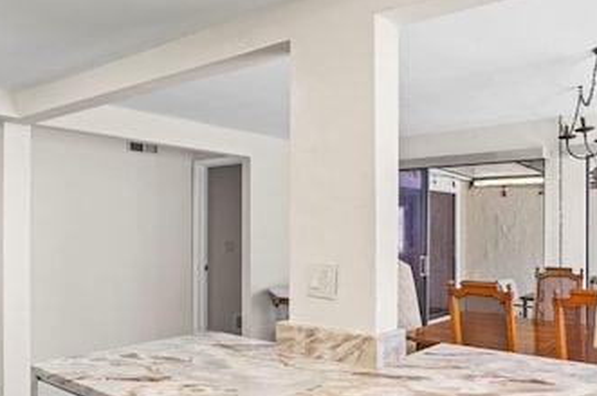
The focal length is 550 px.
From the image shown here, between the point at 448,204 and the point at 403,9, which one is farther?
the point at 448,204

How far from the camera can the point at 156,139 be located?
14.8 ft

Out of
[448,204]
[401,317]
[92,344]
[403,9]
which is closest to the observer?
[403,9]

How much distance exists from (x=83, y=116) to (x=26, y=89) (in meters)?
0.52

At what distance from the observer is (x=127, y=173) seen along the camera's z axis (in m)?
5.34

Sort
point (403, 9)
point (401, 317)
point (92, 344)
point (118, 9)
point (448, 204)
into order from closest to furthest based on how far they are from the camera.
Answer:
1. point (403, 9)
2. point (118, 9)
3. point (401, 317)
4. point (92, 344)
5. point (448, 204)

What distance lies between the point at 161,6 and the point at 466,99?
93.7 inches

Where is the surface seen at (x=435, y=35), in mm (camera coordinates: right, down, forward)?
(667, -782, 2613)

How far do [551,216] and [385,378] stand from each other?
137 inches

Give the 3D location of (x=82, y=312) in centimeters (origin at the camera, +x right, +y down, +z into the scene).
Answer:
(-181, 100, 497)

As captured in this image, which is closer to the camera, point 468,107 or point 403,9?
point 403,9

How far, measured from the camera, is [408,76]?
3321 millimetres

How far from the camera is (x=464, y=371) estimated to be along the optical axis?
60.0 inches

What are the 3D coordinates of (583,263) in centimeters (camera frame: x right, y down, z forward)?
(236, 54, 420)

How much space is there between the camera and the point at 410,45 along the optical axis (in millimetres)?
2775

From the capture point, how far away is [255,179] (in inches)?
212

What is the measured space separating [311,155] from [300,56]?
0.35 metres

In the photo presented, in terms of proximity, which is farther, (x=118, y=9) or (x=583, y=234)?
(x=583, y=234)

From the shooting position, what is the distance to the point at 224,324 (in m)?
6.14

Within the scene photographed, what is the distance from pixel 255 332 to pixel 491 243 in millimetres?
3791

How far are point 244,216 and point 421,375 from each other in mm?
4041

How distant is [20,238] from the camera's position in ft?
12.7

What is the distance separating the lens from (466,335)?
2.72 meters
